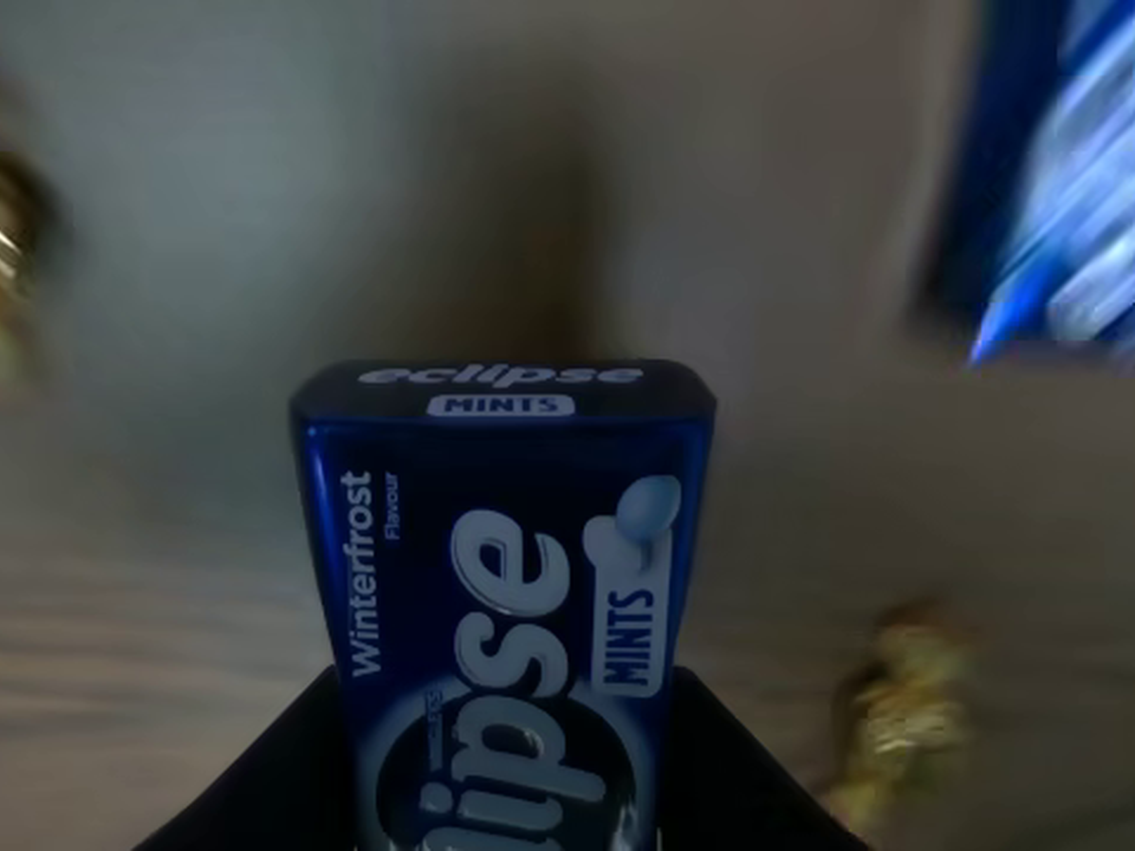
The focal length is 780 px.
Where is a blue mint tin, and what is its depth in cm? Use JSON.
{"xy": [504, 476], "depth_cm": 6.0}
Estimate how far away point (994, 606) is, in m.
0.172
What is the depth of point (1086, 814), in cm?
19.1
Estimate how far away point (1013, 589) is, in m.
0.170
